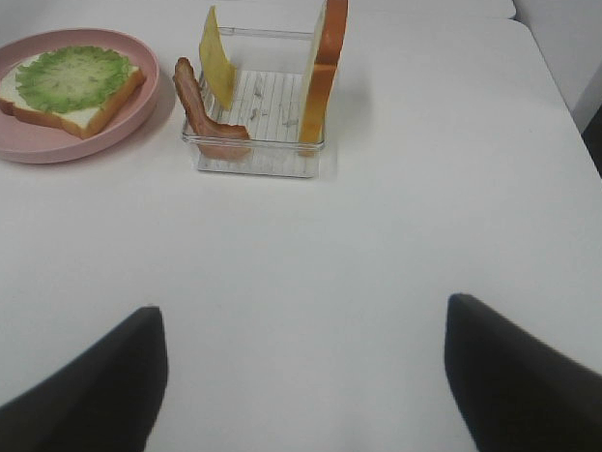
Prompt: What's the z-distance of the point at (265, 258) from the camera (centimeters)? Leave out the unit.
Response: 41.4

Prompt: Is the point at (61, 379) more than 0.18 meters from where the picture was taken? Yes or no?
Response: no

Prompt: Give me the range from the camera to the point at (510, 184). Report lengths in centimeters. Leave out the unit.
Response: 47.9

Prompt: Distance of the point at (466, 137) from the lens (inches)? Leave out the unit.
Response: 20.4

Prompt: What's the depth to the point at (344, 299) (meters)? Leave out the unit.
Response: 0.393

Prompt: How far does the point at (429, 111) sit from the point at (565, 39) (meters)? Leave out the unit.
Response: 0.191

